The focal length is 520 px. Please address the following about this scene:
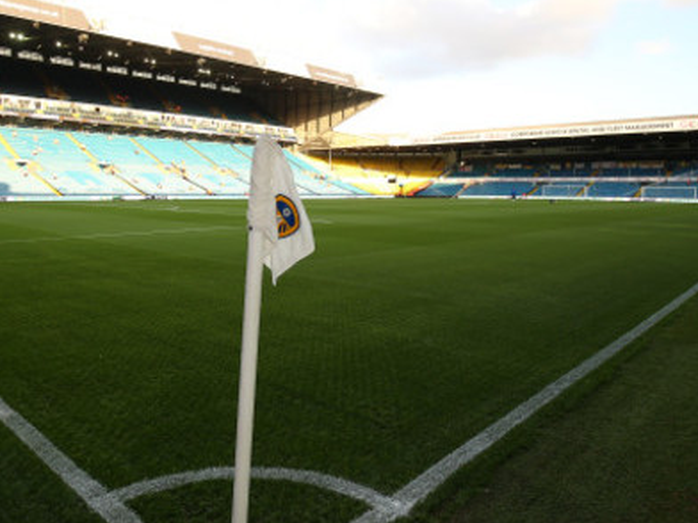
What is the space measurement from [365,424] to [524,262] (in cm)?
872

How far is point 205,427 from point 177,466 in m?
0.51

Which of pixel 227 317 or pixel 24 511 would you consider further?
pixel 227 317

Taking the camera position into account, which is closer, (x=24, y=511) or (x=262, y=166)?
(x=262, y=166)

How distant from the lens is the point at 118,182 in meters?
40.9

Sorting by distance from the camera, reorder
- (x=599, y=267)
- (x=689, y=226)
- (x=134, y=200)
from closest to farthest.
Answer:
1. (x=599, y=267)
2. (x=689, y=226)
3. (x=134, y=200)

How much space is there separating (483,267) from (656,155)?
61.5m

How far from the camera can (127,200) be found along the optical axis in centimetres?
3672

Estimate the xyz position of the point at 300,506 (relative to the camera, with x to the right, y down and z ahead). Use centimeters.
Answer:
(-26, 119, 263)

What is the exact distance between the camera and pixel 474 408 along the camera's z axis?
399cm

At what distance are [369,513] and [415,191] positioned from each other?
65.9 meters

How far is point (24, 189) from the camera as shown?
1363 inches

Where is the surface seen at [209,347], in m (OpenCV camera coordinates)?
(-1.38, 0.84, 5.04)

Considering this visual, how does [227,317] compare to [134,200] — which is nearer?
[227,317]

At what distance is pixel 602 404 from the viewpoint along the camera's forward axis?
4.22m

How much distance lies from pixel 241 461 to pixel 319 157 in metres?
73.4

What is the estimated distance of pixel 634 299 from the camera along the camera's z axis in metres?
8.17

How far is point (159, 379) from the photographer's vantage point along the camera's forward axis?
13.6ft

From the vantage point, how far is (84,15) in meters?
35.5

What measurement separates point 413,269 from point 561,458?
22.9 feet

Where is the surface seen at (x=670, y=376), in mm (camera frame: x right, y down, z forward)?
(2694, 958, 4951)

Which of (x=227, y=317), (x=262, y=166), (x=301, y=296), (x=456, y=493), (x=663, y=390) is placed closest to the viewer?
(x=262, y=166)

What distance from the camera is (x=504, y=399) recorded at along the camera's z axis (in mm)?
4190
